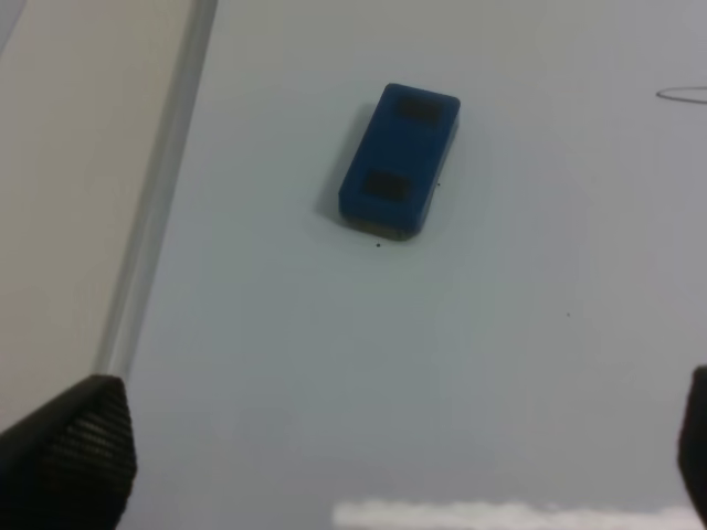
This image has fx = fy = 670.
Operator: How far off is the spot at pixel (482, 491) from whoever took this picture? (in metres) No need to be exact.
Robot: 0.36 metres, roughly.
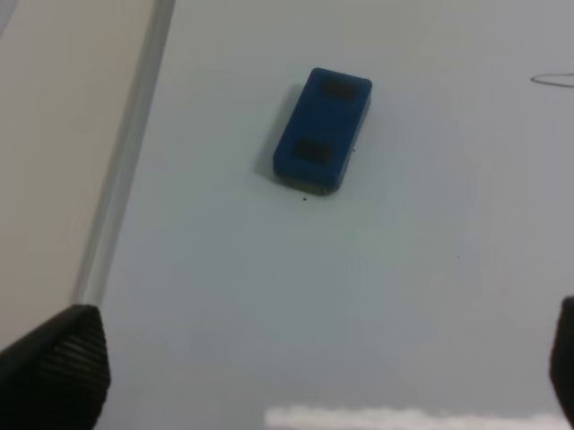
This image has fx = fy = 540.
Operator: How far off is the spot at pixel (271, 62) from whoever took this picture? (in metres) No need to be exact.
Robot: 0.49 metres, roughly.
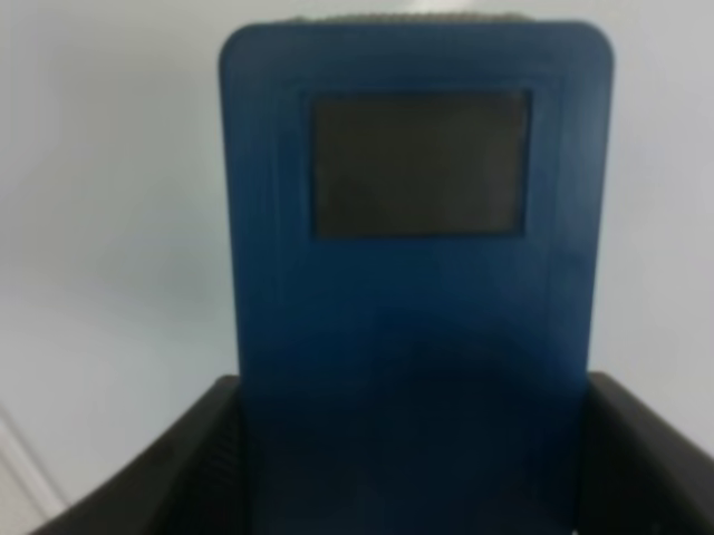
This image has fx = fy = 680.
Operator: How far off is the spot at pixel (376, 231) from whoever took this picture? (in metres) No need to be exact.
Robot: 0.10 metres, roughly.
